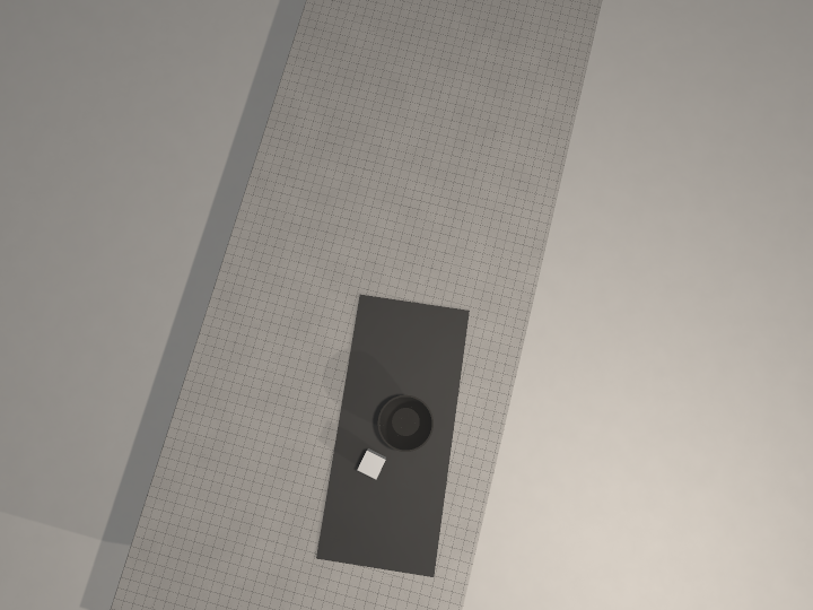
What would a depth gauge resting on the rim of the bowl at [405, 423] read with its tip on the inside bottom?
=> roughly 0.044m
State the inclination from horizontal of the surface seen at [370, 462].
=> roughly 0 degrees
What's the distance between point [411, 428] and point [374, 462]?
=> roughly 0.090m
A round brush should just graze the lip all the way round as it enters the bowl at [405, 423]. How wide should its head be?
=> roughly 0.091m
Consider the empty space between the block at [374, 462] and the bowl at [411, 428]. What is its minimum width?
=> roughly 0.026m
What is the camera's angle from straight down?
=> roughly 9 degrees
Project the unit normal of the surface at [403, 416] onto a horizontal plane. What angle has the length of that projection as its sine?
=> roughly 1 degree
